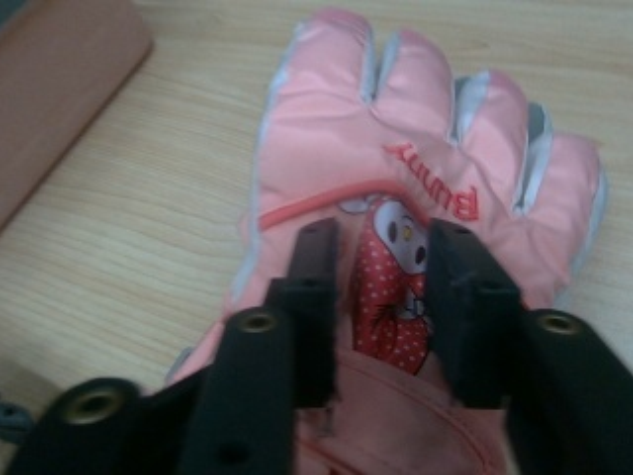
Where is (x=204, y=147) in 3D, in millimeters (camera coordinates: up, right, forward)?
(53, -65, 255)

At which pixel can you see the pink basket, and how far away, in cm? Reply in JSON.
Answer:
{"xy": [18, 119], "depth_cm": 24.3}

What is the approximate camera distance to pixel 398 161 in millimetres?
116

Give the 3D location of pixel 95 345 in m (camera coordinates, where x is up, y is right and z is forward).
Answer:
(-0.050, -0.103, 0.206)

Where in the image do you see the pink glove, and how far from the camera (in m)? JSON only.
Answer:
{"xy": [416, 127], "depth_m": 0.131}

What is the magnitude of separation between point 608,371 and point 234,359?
51mm

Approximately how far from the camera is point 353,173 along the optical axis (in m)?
0.12

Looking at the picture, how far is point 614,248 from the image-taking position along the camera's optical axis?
0.17m

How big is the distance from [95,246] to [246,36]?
174 mm

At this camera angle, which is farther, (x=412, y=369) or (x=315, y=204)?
(x=315, y=204)

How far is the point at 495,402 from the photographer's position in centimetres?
7.7

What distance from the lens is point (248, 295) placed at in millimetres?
110

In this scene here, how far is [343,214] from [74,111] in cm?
23.4

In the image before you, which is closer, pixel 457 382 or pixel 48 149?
pixel 457 382

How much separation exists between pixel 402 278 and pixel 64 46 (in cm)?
25.4

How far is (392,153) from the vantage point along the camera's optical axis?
0.12 meters

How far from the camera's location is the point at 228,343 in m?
0.06

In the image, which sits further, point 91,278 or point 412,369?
point 91,278

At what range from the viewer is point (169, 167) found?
253 millimetres
